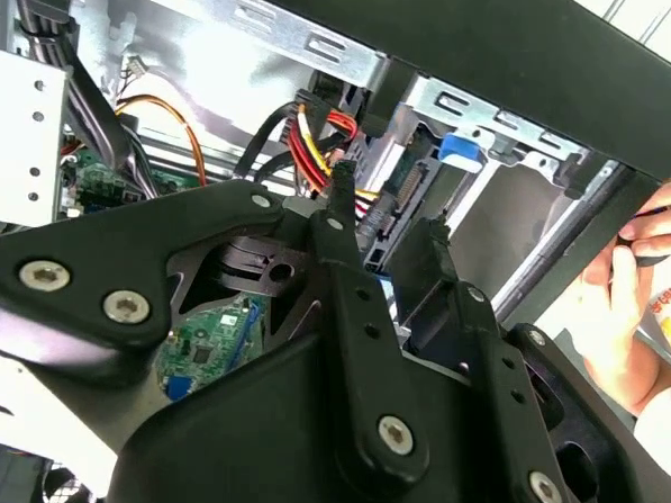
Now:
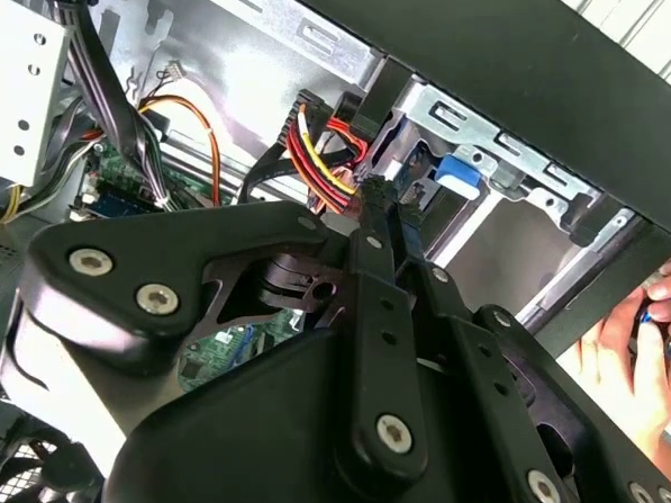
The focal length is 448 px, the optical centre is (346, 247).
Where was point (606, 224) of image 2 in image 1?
[594, 176]
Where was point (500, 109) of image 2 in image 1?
[499, 92]
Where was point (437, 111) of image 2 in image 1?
[441, 101]
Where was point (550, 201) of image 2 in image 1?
[543, 162]
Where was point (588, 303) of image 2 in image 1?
[582, 247]
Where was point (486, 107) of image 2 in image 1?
[486, 92]
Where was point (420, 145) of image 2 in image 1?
[419, 126]
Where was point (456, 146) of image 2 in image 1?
[458, 128]
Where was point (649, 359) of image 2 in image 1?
[624, 276]
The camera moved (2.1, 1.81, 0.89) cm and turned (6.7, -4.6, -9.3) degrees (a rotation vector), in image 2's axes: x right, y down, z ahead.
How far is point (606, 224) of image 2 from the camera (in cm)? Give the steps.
Match in image 1: (594, 176)
Lens distortion: small
Without the rotation = (594, 176) rotated by (-6.7, 4.6, 9.3) degrees = (646, 272)
Parallax in y = 272 - 224 = 48 px
Pixels from centre = 272 - 247 = 25 px
Depth = (focal length * move down - pixels from centre * move ahead) / parallax = (448 * 1.81 - 25 * 0.89) / 48 = (810.88 - 22.25) / 48 = 788.63 / 48 = 16.4 cm
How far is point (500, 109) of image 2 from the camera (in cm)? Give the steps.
Match in image 1: (499, 92)
Lens distortion: small
Without the rotation = (499, 92) rotated by (-6.7, 4.6, 9.3) degrees = (554, 174)
Parallax in y = 174 - 109 = 65 px
Pixels from centre = 174 - 247 = -73 px
Depth = (focal length * move down - pixels from centre * move ahead) / parallax = (448 * 1.81 - (-73) * 0.89) / 65 = (810.88 - (-64.97)) / 65 = 875.85 / 65 = 13.5 cm
